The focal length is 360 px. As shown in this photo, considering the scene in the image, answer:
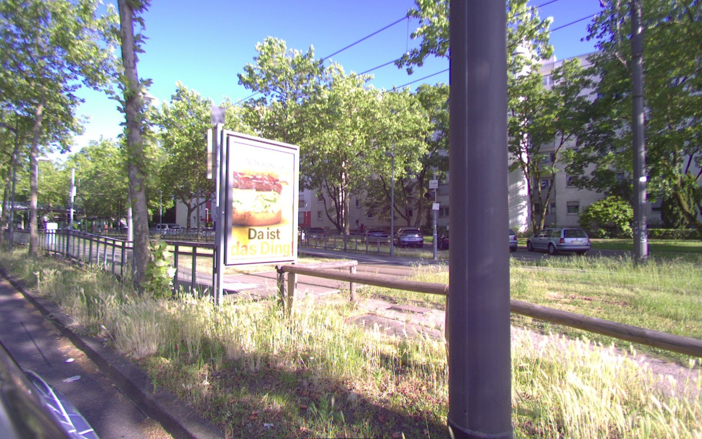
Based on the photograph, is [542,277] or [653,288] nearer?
[653,288]

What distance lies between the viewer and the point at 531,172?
33.2m

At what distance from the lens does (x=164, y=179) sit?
43.1 metres

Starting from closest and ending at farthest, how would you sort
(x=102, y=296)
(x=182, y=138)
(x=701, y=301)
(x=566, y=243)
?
(x=701, y=301) → (x=102, y=296) → (x=566, y=243) → (x=182, y=138)

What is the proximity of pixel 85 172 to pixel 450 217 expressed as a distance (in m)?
47.9

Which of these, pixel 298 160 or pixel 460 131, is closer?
pixel 460 131

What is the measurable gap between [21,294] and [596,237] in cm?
3842

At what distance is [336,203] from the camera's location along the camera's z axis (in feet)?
167

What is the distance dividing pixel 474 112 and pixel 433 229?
4193 cm

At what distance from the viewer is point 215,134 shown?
7835 mm

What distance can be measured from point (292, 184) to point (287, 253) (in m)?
1.14

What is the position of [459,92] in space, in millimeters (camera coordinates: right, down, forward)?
(646, -692, 2066)

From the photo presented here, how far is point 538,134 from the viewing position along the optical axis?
2729 cm

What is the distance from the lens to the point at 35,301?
6555mm

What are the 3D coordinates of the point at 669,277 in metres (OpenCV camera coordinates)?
(7.51, 1.33, 8.46)

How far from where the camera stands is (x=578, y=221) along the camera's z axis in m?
37.5

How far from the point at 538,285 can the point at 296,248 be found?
537cm

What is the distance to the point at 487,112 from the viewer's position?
74.7 inches

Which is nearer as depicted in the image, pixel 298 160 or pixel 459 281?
pixel 298 160

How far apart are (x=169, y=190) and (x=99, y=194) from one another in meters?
11.1

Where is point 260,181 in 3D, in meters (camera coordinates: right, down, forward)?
(-1.32, -0.56, 5.70)

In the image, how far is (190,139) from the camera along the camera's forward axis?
95.8 ft

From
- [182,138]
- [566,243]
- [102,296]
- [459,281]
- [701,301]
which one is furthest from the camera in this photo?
[182,138]
